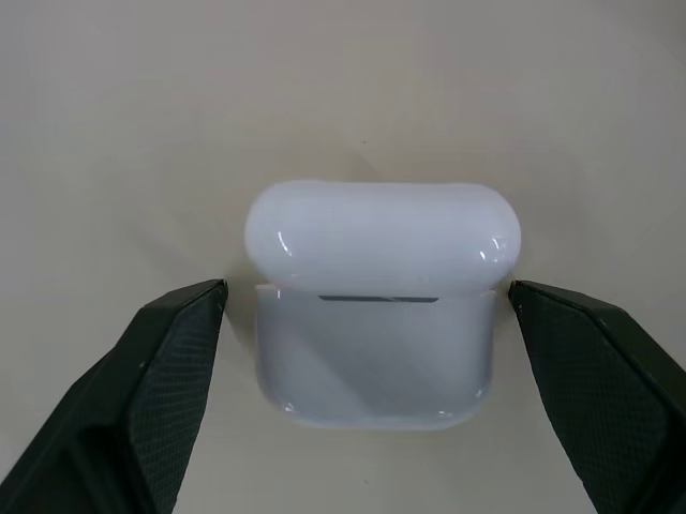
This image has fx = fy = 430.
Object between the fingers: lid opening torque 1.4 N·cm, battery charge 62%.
What's the camera depth reading for the white case near [378, 304]? It's about 3.4 in away.
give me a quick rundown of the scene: A glossy white case with a rounded lid sits on a plain, light surface. Two dark gripper fingers with textured pads come in from the lower left and lower right, one on each side of it. The lid looks slightly open, with a dark slit showing along the seam.
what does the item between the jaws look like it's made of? It looks like smooth, glossy plastic.
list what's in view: A white earbud-style case, two dark gripper fingers and a plain pale surface.
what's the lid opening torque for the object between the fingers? 1.4 N·cm
